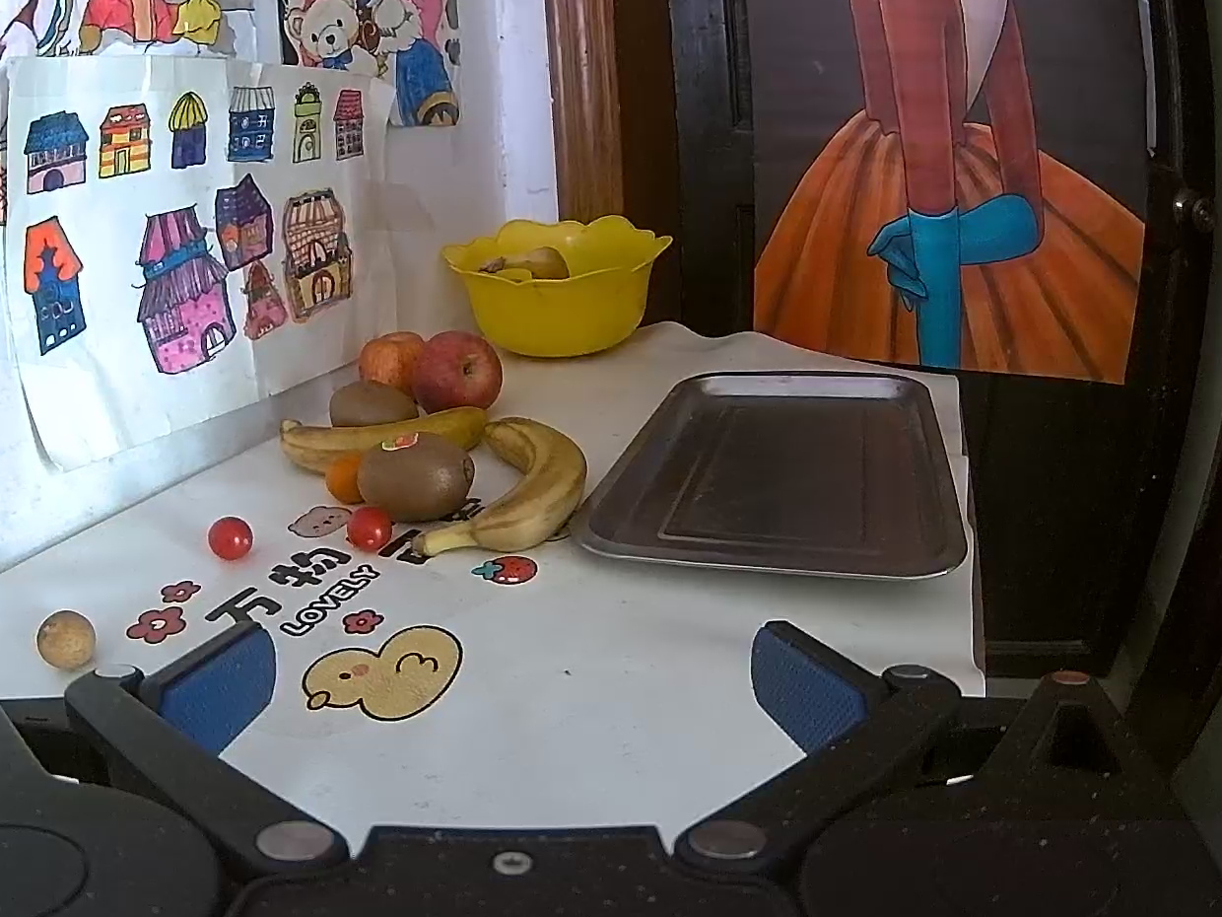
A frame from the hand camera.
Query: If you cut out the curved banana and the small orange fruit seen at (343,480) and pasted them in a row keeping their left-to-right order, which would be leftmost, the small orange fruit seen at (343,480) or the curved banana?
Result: The small orange fruit
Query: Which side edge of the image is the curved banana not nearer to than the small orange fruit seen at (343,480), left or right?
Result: Left
